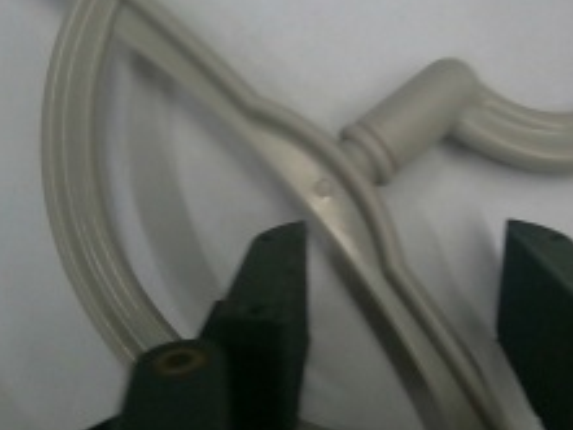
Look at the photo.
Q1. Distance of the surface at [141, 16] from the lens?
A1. It's about 12.0 centimeters away.

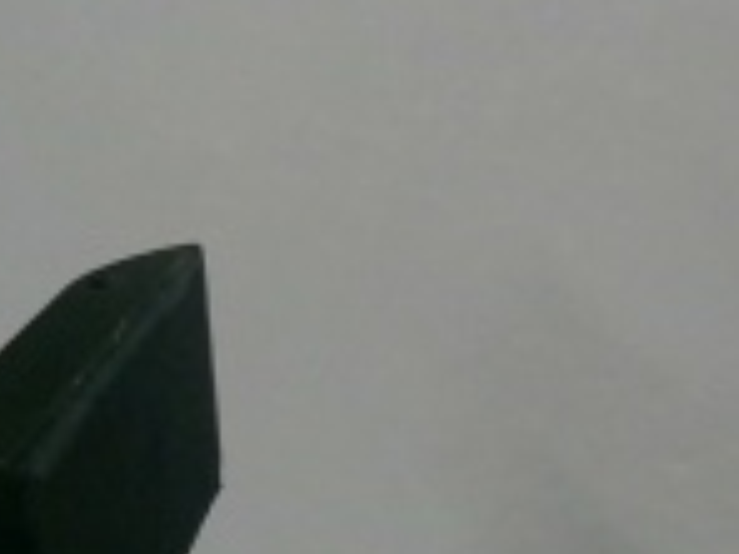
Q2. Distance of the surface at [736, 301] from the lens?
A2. It's about 18.9 centimeters away.

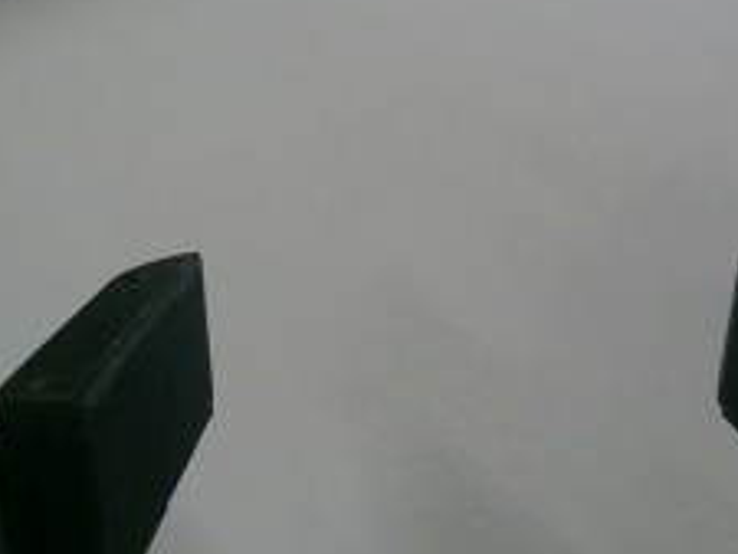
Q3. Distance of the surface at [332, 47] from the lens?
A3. It's about 27.4 centimeters away.

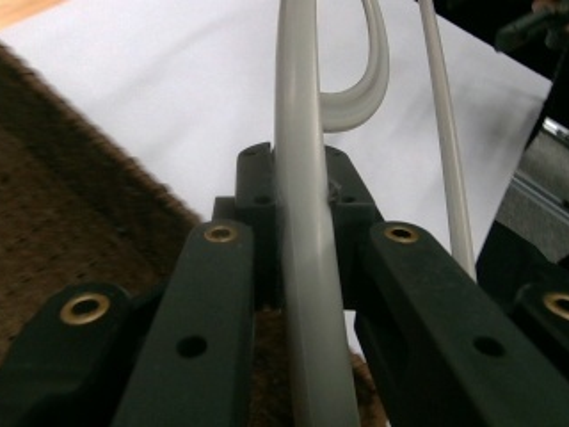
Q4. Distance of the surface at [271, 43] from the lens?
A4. It's about 45.5 centimeters away.

